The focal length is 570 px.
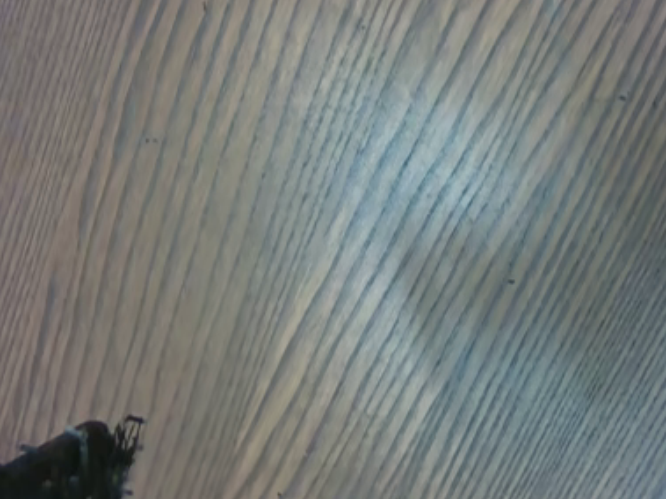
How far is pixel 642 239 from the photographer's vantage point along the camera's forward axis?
199 mm

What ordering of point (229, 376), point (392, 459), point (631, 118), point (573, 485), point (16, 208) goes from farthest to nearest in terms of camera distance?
point (16, 208) → point (229, 376) → point (392, 459) → point (573, 485) → point (631, 118)

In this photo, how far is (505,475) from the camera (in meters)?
0.226

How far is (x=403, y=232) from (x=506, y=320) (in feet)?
0.178

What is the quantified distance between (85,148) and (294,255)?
4.46 inches

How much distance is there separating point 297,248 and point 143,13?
4.89 inches

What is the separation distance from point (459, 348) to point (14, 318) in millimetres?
222

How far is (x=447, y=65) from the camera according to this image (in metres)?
0.217

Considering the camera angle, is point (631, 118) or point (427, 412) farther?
point (427, 412)

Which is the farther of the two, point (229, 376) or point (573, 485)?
point (229, 376)

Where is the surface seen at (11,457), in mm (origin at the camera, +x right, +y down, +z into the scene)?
(-163, 107, 317)

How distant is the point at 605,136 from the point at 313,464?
184 mm

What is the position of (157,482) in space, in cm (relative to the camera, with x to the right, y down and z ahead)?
(-8.3, 11.2, 28.7)

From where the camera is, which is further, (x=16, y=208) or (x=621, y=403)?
(x=16, y=208)

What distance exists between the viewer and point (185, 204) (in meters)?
0.264

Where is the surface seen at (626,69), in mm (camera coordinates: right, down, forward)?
(107, -66, 194)

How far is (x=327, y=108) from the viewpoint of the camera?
236mm

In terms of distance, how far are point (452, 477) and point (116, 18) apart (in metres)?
0.247

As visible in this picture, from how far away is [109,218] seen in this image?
0.916ft

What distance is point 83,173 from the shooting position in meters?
0.282

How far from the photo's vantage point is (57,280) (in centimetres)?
29.4

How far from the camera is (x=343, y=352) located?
0.246 meters

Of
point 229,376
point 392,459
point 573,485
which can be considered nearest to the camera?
point 573,485
